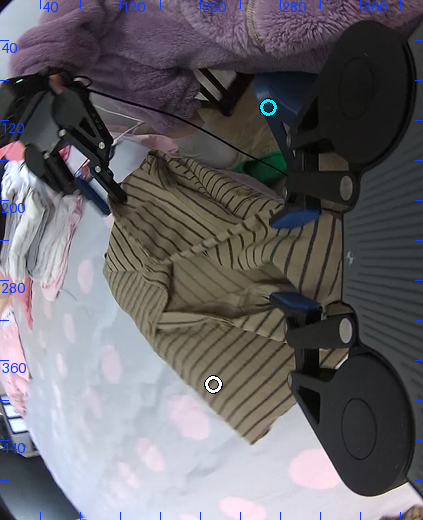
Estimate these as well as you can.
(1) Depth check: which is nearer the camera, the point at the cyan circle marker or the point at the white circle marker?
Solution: The point at the white circle marker.
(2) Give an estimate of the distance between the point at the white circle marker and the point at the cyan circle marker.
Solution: 14.2 inches.
